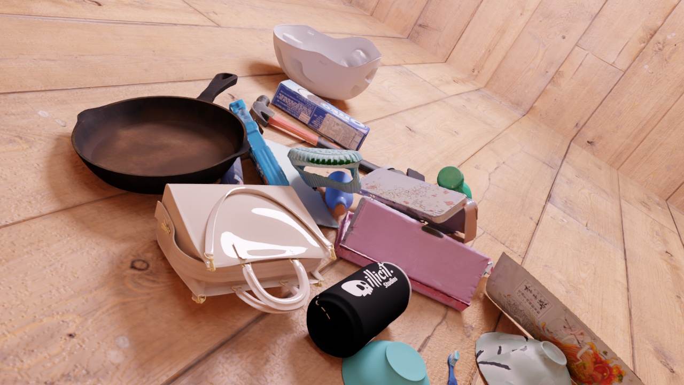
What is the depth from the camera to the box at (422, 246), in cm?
76.9
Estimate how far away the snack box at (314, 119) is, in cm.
111.0
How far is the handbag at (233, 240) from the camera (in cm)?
57.9
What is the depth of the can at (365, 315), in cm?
62.0
